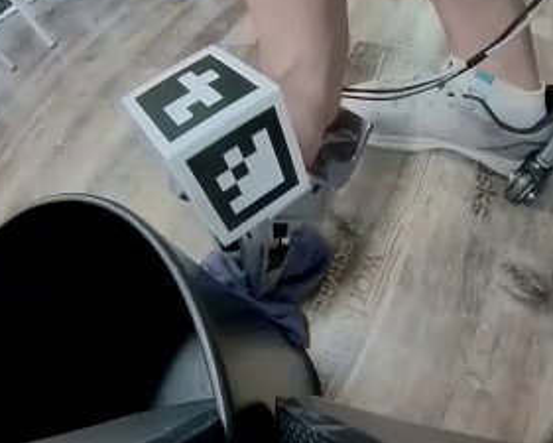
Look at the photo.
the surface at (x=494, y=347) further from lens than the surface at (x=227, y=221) Yep
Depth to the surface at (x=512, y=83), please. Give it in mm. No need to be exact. Roughly 256 mm
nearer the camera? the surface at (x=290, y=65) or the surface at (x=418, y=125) The surface at (x=290, y=65)
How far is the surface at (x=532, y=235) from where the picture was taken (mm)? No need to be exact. Roughly 301 mm
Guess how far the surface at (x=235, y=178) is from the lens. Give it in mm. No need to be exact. Roughly 149 mm
